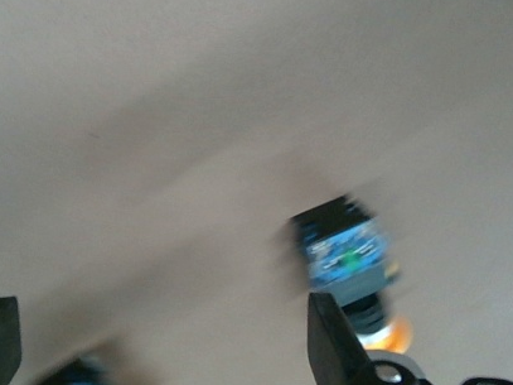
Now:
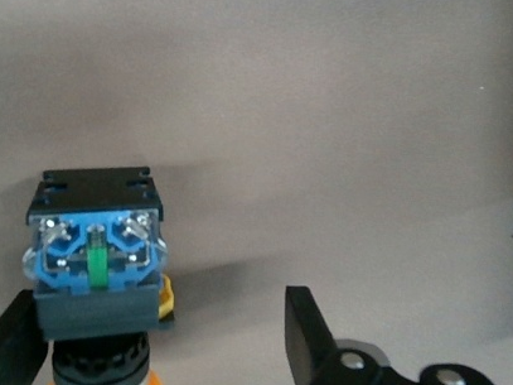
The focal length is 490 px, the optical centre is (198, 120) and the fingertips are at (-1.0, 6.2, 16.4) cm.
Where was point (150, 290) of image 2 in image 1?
[379, 265]
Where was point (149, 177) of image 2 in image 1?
[351, 200]
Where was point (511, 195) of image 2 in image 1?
out of view
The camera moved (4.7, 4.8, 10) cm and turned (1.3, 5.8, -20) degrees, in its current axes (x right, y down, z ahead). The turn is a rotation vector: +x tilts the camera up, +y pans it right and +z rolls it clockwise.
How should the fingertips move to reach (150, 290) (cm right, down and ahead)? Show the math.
Match in image 1: (379, 265)
Lens distortion: small
Without the rotation = (379, 265) rotated by (-1.3, -5.8, 20) degrees = (266, 317)
Parallax in x = 266 - 150 = 116 px
Pixels from centre = 266 - 198 = 68 px
Depth = (focal length · move right - pixels from centre · move ahead) / parallax = (490 · 4.7 - 68 · 10) / 116 = (2303 - 680) / 116 = 1623 / 116 = 14.0 cm
Right of the camera = (x - centre x) · depth / focal length = (150 - 198) · 14.0 / 490 = -1.4 cm
Down from the camera = (y - centre y) · depth / focal length = (290 - 120) · 14.0 / 490 = 4.9 cm
From the fingertips = (right, down, depth) - fingertips = (-1.4, 4.9, 14.0) - (-1.0, 6.2, 16.4) = (-0.4, -1.3, -2.4) cm
Between the fingers? maybe
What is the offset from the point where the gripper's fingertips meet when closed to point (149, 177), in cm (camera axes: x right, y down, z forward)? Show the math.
Match in image 1: (351, 200)
Lens distortion: small
Without the rotation = (351, 200) rotated by (-1.3, -5.8, 20) degrees = (262, 248)
Parallax in x = 262 - 149 = 113 px
Pixels from centre = 262 - 198 = 64 px
Depth = (focal length · move right - pixels from centre · move ahead) / parallax = (490 · 4.7 - 64 · 10) / 113 = (2303 - 640) / 113 = 1663 / 113 = 14.7 cm
Right of the camera = (x - centre x) · depth / focal length = (149 - 198) · 14.7 / 490 = -1.5 cm
Down from the camera = (y - centre y) · depth / focal length = (177 - 120) · 14.7 / 490 = 1.7 cm
From the fingertips = (right, down, depth) - fingertips = (-1.5, 1.7, 14.7) - (-1.0, 6.2, 16.4) = (-0.5, -4.5, -1.7) cm
Between the fingers? no
